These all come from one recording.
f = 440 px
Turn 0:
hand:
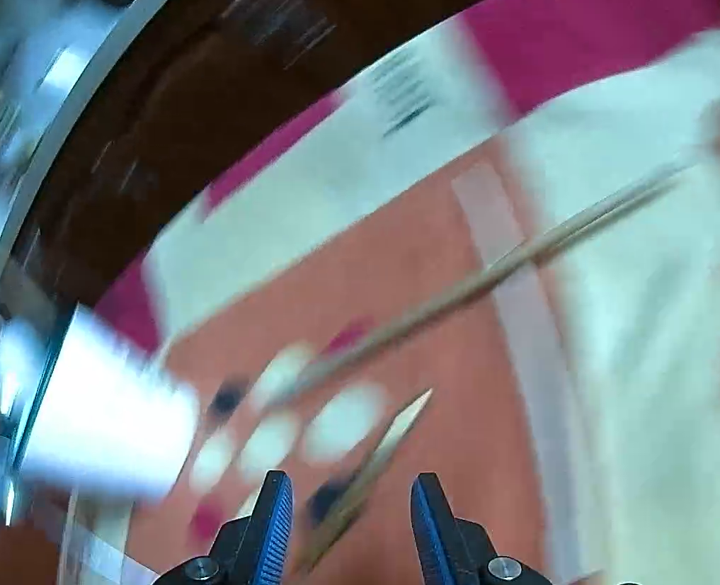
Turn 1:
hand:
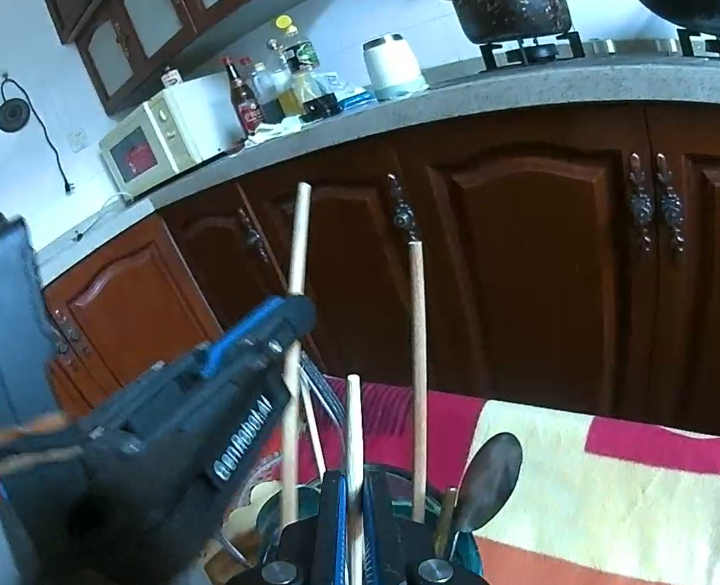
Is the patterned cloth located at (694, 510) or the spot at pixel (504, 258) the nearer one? The patterned cloth located at (694, 510)
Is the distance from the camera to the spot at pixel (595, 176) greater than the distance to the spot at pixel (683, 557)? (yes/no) Yes
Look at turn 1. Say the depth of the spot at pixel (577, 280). 64.5 centimeters
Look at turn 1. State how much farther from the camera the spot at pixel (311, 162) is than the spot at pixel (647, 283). 23.5 centimeters
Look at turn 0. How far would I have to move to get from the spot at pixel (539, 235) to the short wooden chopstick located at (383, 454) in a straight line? 12.3 centimeters
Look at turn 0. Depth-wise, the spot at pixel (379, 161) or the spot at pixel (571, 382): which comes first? The spot at pixel (571, 382)
